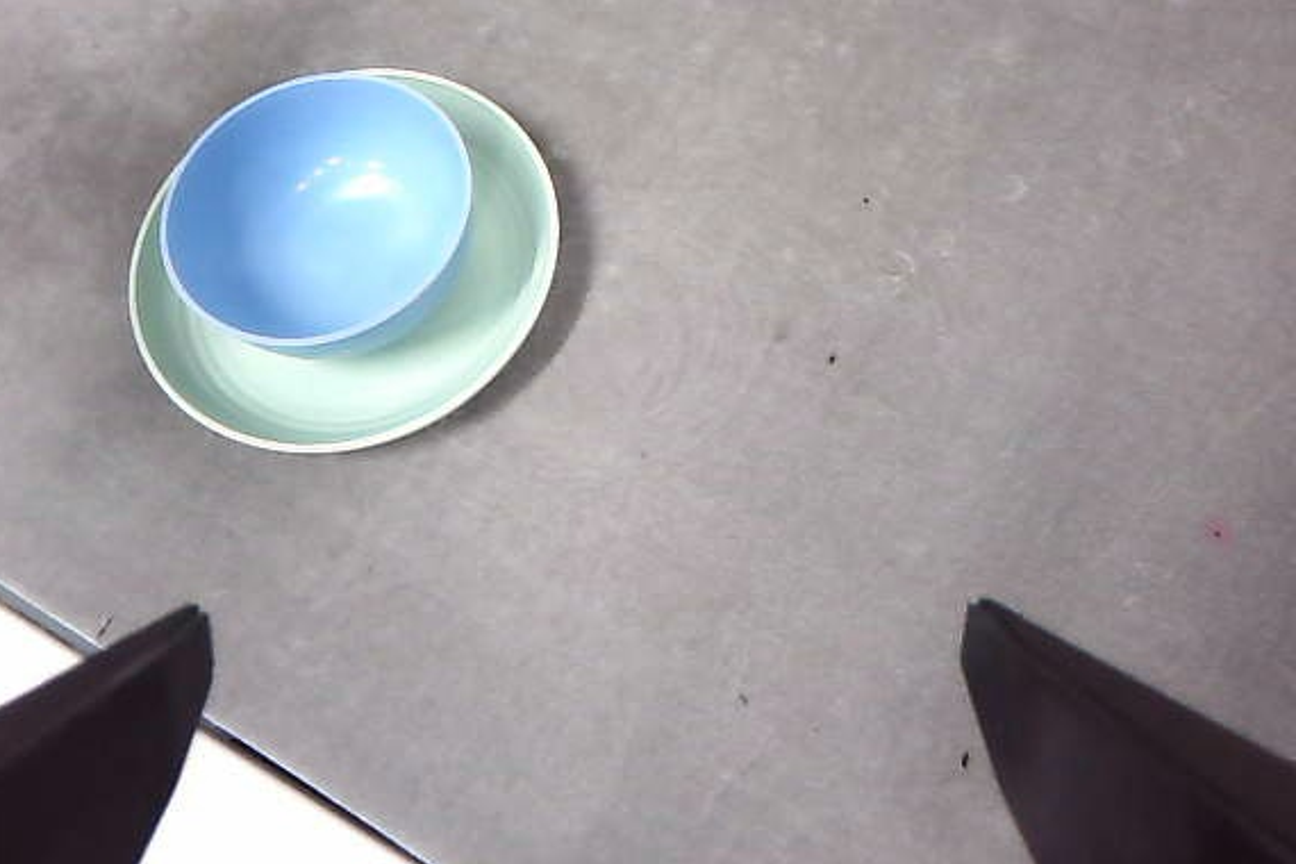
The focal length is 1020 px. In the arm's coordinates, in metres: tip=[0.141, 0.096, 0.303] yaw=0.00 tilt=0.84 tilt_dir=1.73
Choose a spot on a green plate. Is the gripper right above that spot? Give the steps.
Green plate: at (267, 399)
Spot straight below the gripper: (719, 814)
Gap right in the picture ≈ -0.195 m
Gap up in the picture ≈ 0.174 m
Picture right, in the arm's axes = (cos(yaw), sin(yaw)) = (cos(0.00), sin(0.00)) = (1.000, 0.000)
Picture up, in the arm's axes = (-sin(yaw), cos(yaw)) = (0.000, 1.000)
Move = gap right · picture right + gap up · picture up = -0.195 · (1.000, 0.000) + 0.174 · (0.000, 1.000) = (-0.195, 0.174) m
Target = tip + move = (0.141, 0.096) + (-0.195, 0.174) = (-0.054, 0.270) m
Distance to move = √((-0.195)² + 0.174²) = 0.261 m
Lined up (within 0.02 m)? 0.261 ≥ 0.02, so no
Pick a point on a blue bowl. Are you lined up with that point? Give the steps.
Blue bowl: at (312, 223)
Spot straight below the gripper: (719, 814)
Gap right in the picture ≈ -0.178 m
Gap up in the picture ≈ 0.258 m
Picture right, in the arm's axes = (cos(yaw), sin(yaw)) = (cos(0.00), sin(0.00)) = (1.000, 0.000)
Picture up, in the arm's axes = (-sin(yaw), cos(yaw)) = (0.000, 1.000)
Move = gap right · picture right + gap up · picture up = -0.178 · (1.000, 0.000) + 0.258 · (0.000, 1.000) = (-0.178, 0.258) m
Target = tip + move = (0.141, 0.096) + (-0.178, 0.258) = (-0.037, 0.354) m
Distance to move = √((-0.178)² + 0.258²) = 0.313 m
Lined up (within 0.02 m)? 0.313 ≥ 0.02, so no
